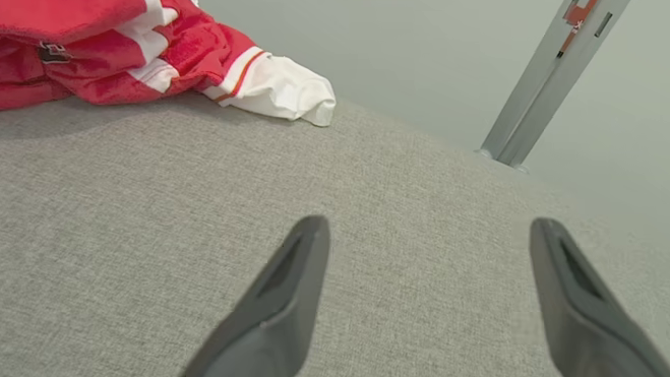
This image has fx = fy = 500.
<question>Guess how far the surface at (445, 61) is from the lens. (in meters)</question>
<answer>0.711 meters</answer>
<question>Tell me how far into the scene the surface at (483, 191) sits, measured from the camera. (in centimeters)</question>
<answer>39.4 centimeters</answer>
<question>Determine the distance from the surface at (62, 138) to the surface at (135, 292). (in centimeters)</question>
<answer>11.7 centimeters</answer>
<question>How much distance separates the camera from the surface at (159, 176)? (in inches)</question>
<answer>11.6 inches</answer>
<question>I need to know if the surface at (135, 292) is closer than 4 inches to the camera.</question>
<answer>Nope</answer>
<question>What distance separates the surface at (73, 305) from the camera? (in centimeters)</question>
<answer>22.2 centimeters</answer>
